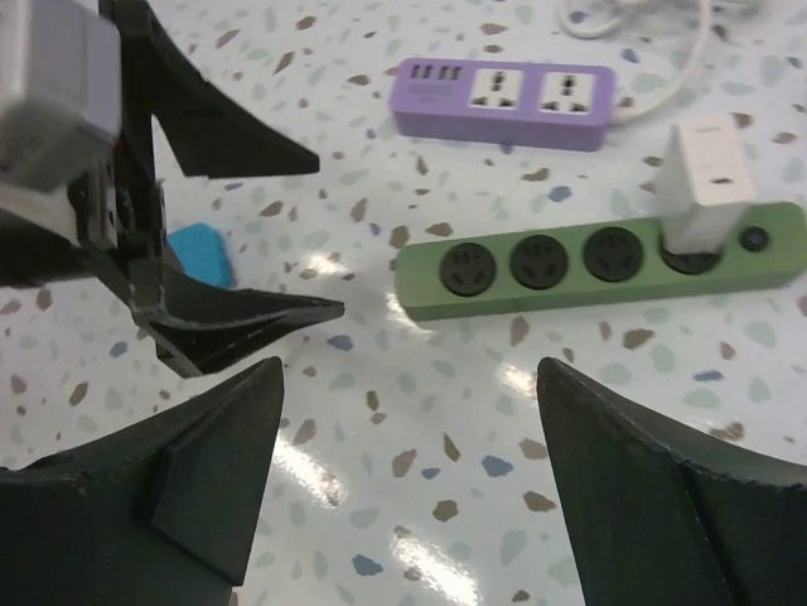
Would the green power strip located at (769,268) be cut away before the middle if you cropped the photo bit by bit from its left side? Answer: no
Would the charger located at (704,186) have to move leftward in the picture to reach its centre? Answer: yes
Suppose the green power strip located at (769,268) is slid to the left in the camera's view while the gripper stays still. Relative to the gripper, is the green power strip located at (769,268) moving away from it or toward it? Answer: toward it
